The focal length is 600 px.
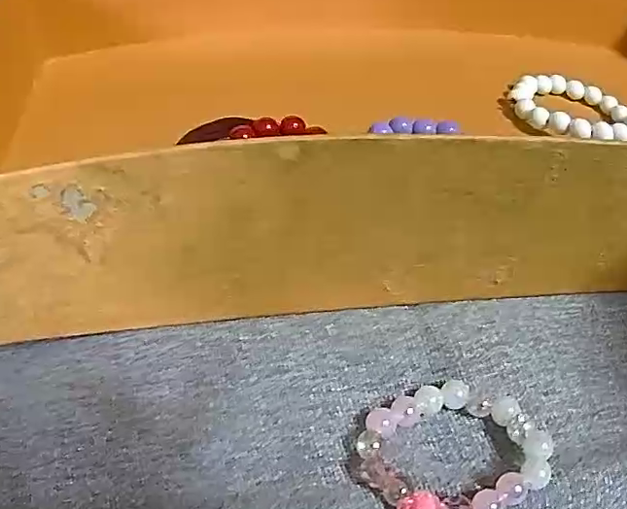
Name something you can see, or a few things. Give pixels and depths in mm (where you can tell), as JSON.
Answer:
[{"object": "orange box", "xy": [362, 233], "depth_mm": 152}, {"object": "rose bracelet", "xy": [454, 452]}]

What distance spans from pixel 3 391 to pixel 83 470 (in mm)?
39

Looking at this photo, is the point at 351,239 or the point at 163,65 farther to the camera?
the point at 163,65

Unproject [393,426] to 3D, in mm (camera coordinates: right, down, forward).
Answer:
(21, 43, 146)

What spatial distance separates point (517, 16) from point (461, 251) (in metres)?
0.222

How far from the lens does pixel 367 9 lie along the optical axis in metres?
0.304

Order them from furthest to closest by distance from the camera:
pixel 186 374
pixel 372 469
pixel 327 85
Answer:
pixel 327 85 → pixel 186 374 → pixel 372 469

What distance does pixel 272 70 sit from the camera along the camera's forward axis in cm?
27.2

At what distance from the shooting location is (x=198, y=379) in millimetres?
157

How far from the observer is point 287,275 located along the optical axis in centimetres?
15.9

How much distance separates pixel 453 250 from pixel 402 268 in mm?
15

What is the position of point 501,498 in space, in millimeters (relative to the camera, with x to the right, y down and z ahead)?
(45, 55, 125)

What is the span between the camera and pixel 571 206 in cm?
15.2

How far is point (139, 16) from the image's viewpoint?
28.8 cm

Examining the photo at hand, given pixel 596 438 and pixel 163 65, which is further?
pixel 163 65

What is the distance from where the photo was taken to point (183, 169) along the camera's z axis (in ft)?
0.425

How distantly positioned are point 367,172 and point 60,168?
69 mm

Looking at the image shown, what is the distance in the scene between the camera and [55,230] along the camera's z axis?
0.441 ft
